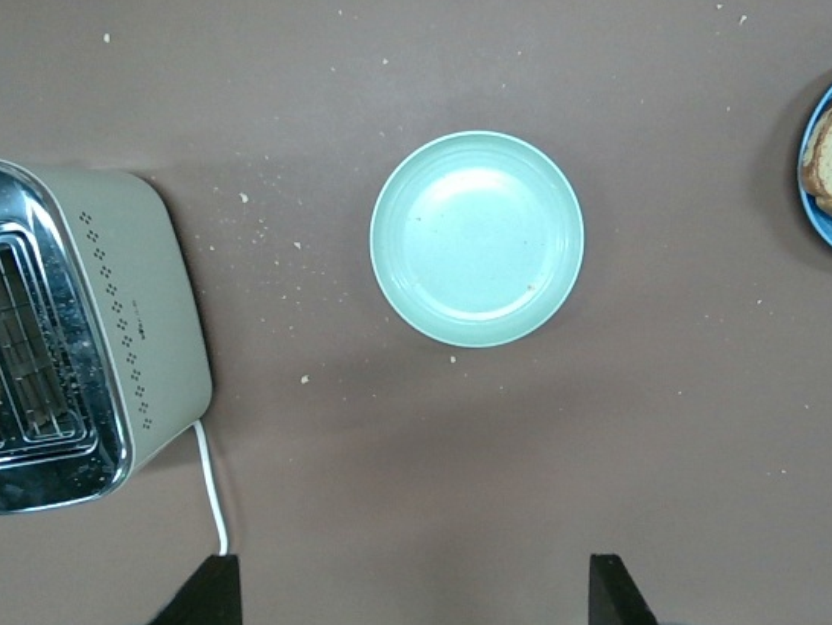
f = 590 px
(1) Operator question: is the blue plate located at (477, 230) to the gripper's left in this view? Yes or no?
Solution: no
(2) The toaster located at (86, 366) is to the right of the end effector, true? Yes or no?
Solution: no
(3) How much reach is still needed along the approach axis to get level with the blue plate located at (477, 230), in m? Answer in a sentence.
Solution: The forward distance from the fingertips along the gripper's axis to the blue plate located at (477, 230) is 0.410 meters.
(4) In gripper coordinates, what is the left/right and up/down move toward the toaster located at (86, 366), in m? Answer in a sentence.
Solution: To line the gripper up with the toaster located at (86, 366) in its own frame, it should move 0.244 meters to the left and 0.025 meters up.
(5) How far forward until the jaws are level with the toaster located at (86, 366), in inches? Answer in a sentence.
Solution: Ignoring sideways offset, the toaster located at (86, 366) is ahead of the fingertips along the gripper's pointing direction by 9.6 inches.
